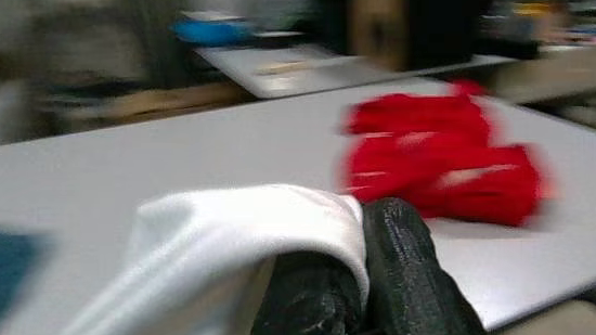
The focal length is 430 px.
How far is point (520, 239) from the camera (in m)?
0.423
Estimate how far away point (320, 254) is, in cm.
6.9
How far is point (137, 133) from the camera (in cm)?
83.1
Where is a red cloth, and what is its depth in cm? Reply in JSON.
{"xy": [488, 183], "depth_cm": 45.2}
